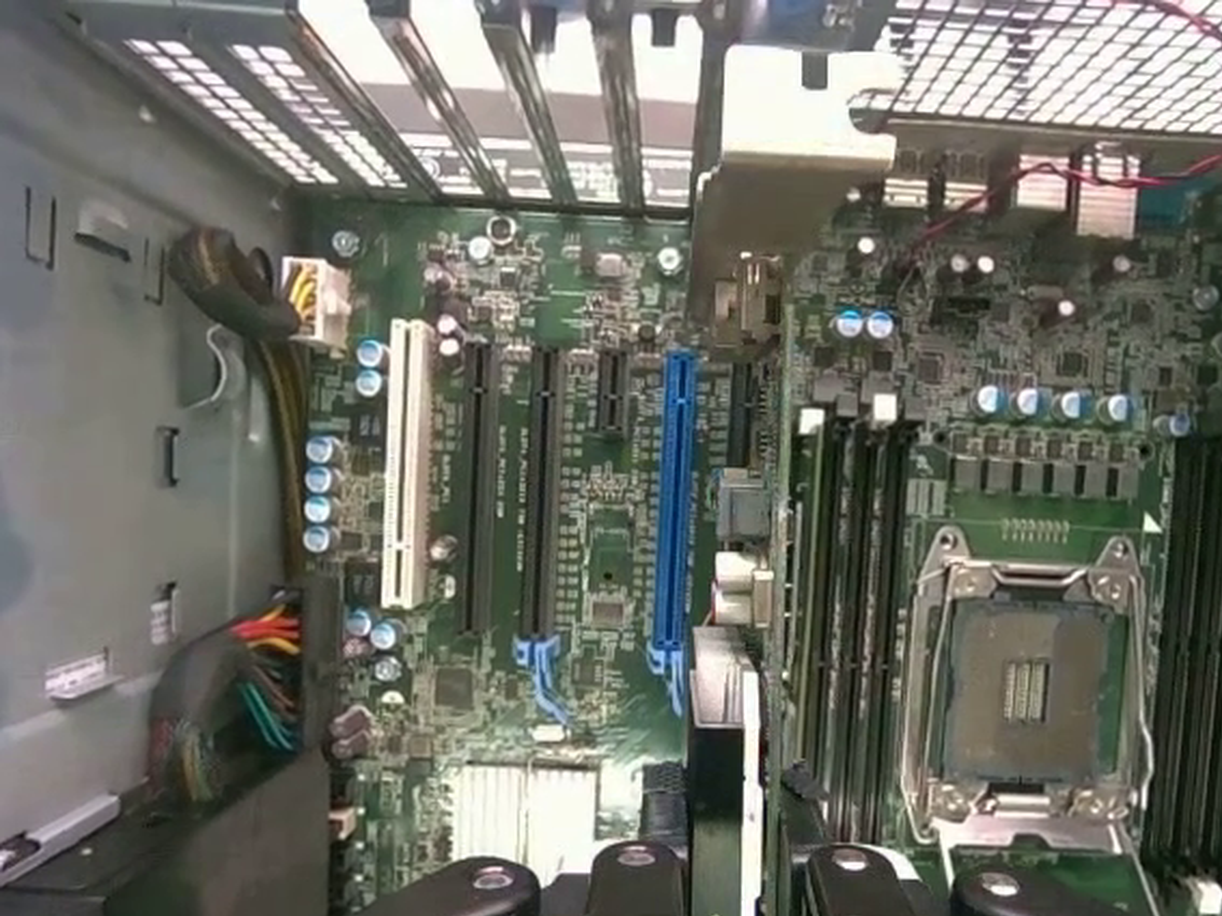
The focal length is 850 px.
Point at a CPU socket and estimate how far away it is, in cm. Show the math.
Location: (1026, 727)
Edges: (1020, 835), (1037, 562)
Apparent size = √((1037 − 1020)² + (835 − 562)²) = 274 px
Physical size ≈ 8.6 cm
Depth = focal length × physical size / apparent size = 850 × 8.6 / 274 = 26.7 cm
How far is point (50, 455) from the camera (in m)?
0.166
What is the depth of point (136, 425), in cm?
19.3
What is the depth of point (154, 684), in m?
0.203
